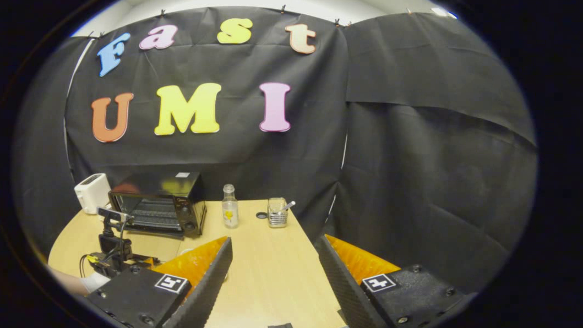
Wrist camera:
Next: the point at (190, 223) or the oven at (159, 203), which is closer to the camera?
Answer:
point at (190, 223)
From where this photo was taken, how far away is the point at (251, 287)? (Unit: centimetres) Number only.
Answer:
35.9
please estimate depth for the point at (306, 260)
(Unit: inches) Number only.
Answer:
19.5
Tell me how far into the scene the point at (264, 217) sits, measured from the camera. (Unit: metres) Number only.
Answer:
0.730
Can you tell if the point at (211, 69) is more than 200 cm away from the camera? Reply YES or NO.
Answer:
NO
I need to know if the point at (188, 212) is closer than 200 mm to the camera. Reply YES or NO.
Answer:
NO
